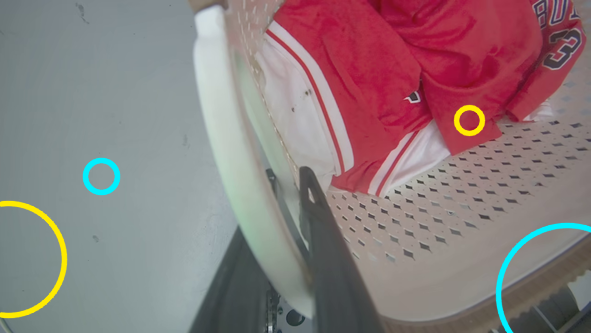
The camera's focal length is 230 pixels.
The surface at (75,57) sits thirty-eight centimetres from the camera.
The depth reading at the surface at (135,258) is forty centimetres.
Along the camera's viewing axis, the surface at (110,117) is thirty-nine centimetres out.
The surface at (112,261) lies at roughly forty centimetres from the camera.
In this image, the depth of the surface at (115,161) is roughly forty centimetres.
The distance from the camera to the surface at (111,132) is forty centimetres.
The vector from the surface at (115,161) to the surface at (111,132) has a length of five centimetres.
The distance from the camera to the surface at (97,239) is forty centimetres.
